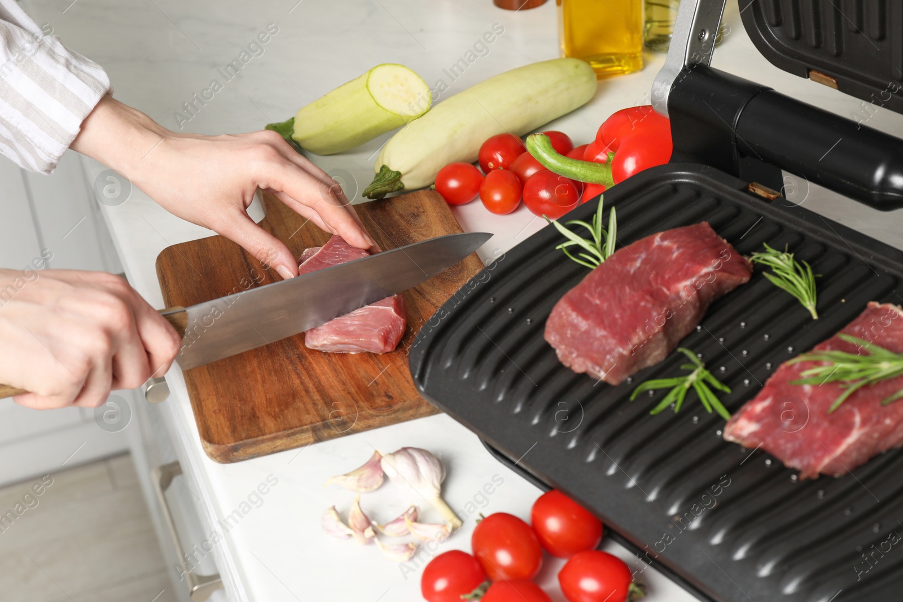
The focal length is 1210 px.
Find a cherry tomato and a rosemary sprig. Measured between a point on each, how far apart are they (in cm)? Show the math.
Cherry tomato: at (507, 548), depth ~ 63.0 cm
Rosemary sprig: at (684, 385), depth ~ 60.8 cm
Offset across the image ~ 12.3 cm
Depth offset = 63.0 - 60.8 = 2.2 cm
Straight-line distance = sqrt(offset across the image**2 + depth offset**2) = sqrt(12.3**2 + 2.2**2) = 12.5 cm
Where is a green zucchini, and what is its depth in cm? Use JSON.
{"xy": [481, 120], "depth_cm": 96.3}
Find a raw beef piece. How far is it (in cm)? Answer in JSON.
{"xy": [643, 302], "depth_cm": 64.0}
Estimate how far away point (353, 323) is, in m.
0.761
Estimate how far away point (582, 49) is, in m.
1.070
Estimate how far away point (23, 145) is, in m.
0.823
